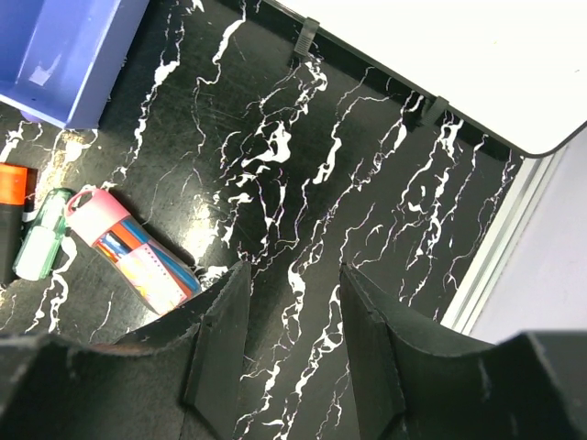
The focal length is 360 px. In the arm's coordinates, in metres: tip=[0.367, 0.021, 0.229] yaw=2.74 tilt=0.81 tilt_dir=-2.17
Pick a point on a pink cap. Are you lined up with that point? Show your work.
Pink cap: pixel (101, 213)
Where the gripper would land if lowered vertically: (252, 226)
Offset right in the image ≈ -0.130 m
Offset up in the image ≈ 0.019 m
Image right, in the arm's axes = (cos(yaw), sin(yaw)) = (cos(2.74), sin(2.74)) = (-0.920, 0.391)
Image up, in the arm's axes = (-sin(yaw), cos(yaw)) = (-0.391, -0.920)
Move = offset right × image right + offset up × image up = -0.130 × (-0.920, 0.391) + 0.019 × (-0.391, -0.920) = (0.112, -0.068) m
Goal = tip + move = (0.367, 0.021) + (0.112, -0.068) = (0.479, -0.047) m
Length of the move = √(0.112² + (-0.068)²) = 0.131 m
Lined up (within 0.02 m)? 0.131 ≥ 0.02, so no
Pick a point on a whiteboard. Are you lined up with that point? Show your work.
Whiteboard: pixel (506, 61)
Where the gripper would land if lowered vertically: (252, 226)
Offset right in the image ≈ 0.229 m
Offset up in the image ≈ 0.152 m
Image right, in the arm's axes = (cos(yaw), sin(yaw)) = (cos(2.74), sin(2.74)) = (-0.920, 0.391)
Image up, in the arm's axes = (-sin(yaw), cos(yaw)) = (-0.391, -0.920)
Move = offset right × image right + offset up × image up = 0.229 × (-0.920, 0.391) + 0.152 × (-0.391, -0.920) = (-0.270, -0.050) m
Goal = tip + move = (0.367, 0.021) + (-0.270, -0.050) = (0.097, -0.029) m
Length of the move = √((-0.270)² + (-0.050)²) = 0.275 m
Lined up (within 0.02 m)? 0.275 ≥ 0.02, so no
